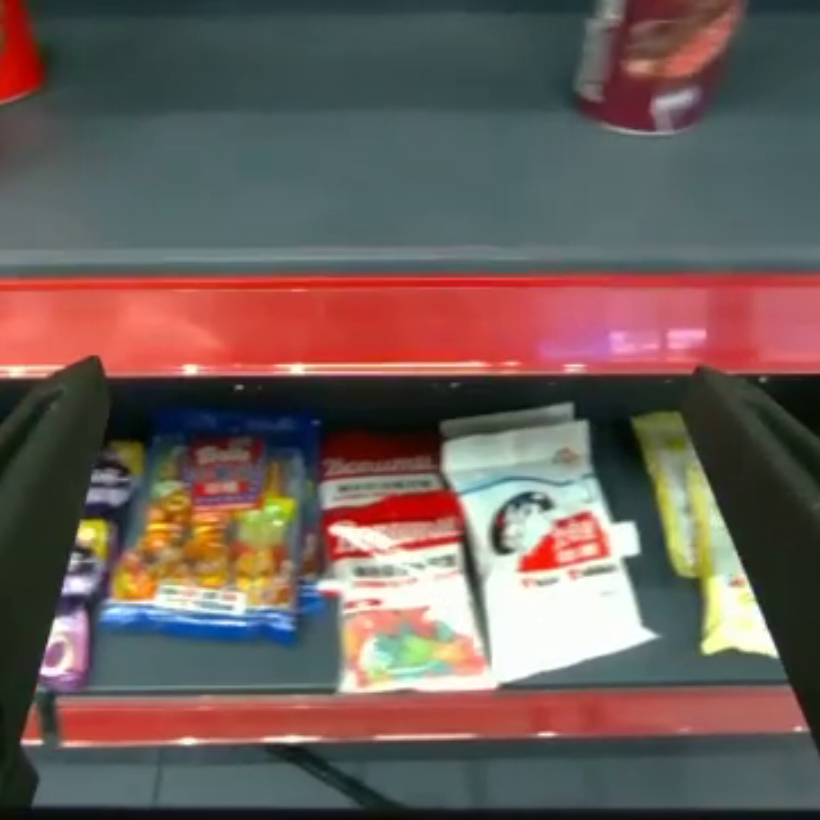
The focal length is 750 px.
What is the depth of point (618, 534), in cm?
65.9
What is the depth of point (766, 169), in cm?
34.4
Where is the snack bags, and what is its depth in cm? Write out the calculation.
Location: (372, 559)
Opposite edges: (400, 496), (418, 689)
Apparent size = √((418 - 400)² + (689 - 496)²) = 194 px
Actual size ≈ 16.2 cm
Depth = focal length × actual size / apparent size = 750 × 16.2 / 194 = 62.6 cm
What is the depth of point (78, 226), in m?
0.314
